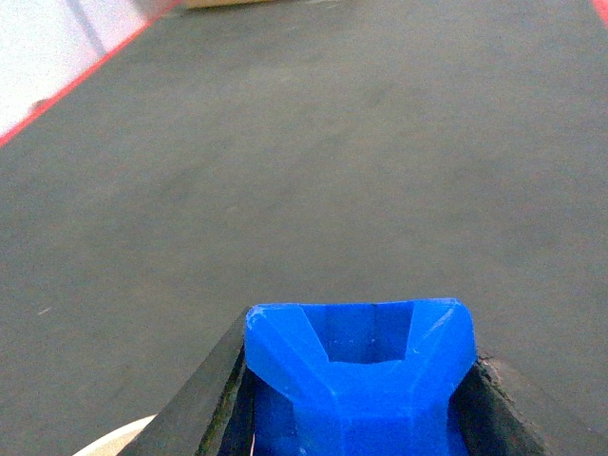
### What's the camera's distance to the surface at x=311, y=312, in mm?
83 millimeters

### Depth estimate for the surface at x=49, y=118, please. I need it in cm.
87.1 centimeters

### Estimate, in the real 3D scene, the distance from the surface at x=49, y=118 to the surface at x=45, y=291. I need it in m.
0.563 meters

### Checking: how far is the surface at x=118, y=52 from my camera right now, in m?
1.082 meters

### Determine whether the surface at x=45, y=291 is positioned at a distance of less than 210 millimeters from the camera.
No

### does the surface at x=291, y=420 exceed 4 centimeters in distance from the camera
Yes

